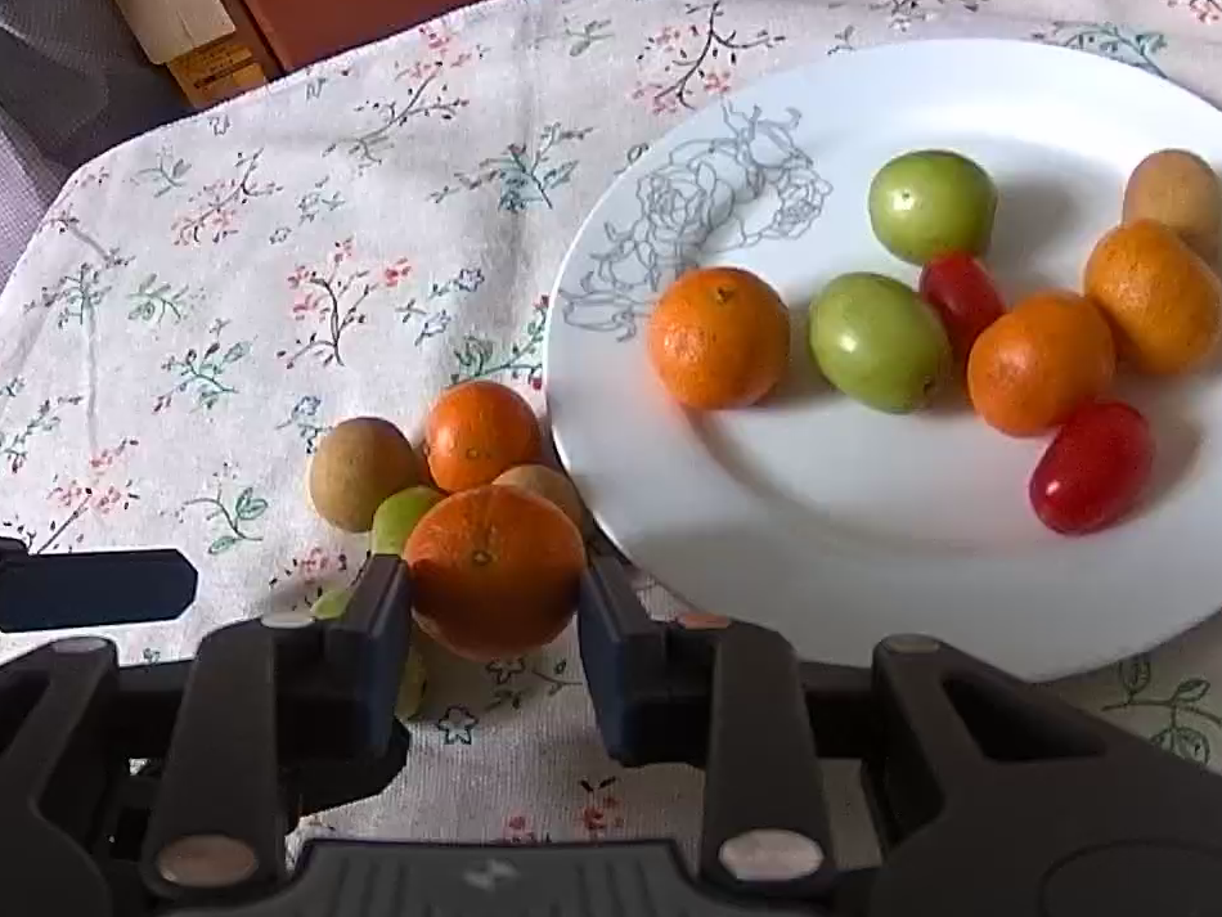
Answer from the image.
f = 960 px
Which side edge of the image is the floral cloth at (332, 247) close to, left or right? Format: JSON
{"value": "left"}
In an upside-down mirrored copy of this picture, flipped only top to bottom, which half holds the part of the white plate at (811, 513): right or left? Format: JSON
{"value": "right"}
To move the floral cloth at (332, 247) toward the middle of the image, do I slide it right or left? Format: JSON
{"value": "right"}
